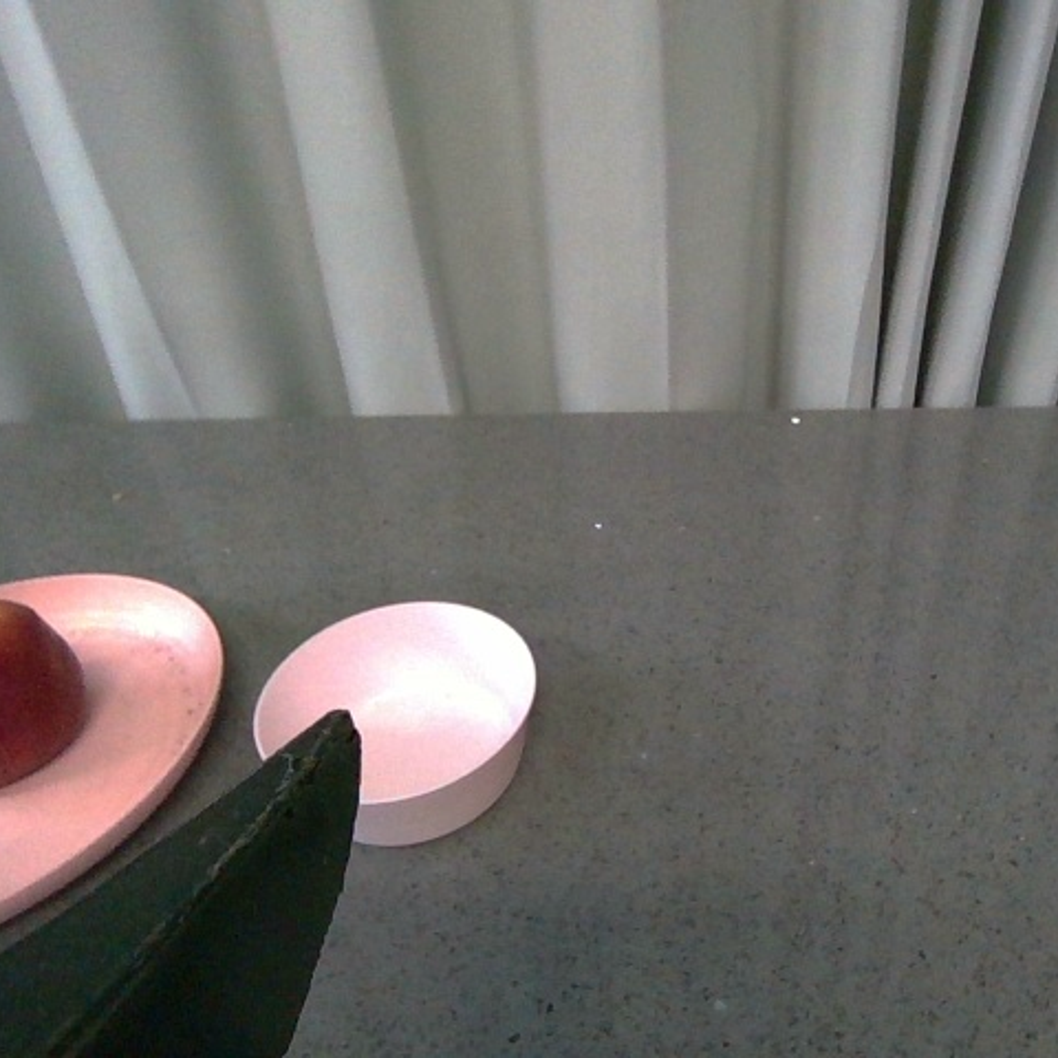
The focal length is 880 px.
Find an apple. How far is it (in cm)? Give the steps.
Pixel: (16, 695)
Endpoints: (15, 602), (15, 781)
Size in pixels = 781 - 602 = 179 px
True size ≈ 8.0 cm
Depth = focal length × true size / size in pixels = 880 × 8.0 / 179 = 39.3 cm
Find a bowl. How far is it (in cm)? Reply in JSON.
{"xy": [433, 677], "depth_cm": 44.9}
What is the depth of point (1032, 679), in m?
0.45
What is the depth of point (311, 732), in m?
0.09
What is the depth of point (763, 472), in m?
0.65
